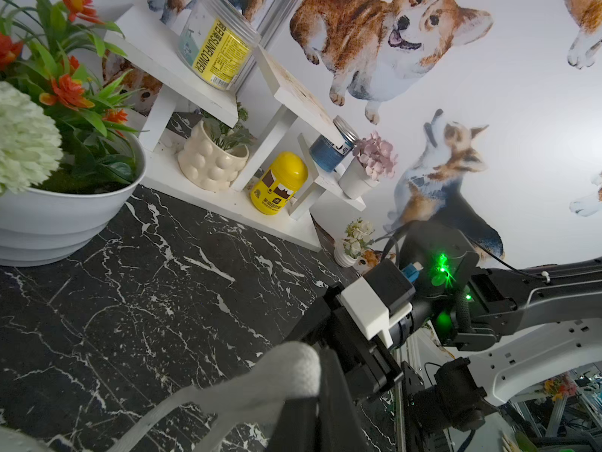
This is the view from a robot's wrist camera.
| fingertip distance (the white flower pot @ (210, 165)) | 39 cm |
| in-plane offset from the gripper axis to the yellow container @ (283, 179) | left by 7 cm, then down by 7 cm |
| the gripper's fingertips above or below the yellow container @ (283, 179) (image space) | below |
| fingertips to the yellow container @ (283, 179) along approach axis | 40 cm |
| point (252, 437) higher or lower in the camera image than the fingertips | lower |
